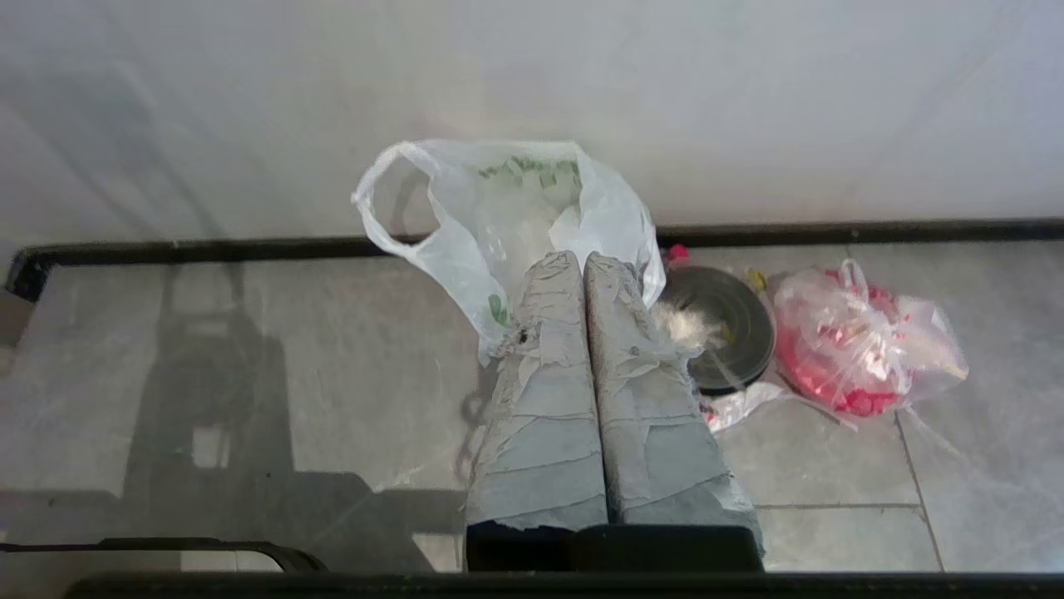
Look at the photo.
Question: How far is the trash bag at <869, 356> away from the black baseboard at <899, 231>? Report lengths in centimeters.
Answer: 27.1 centimeters

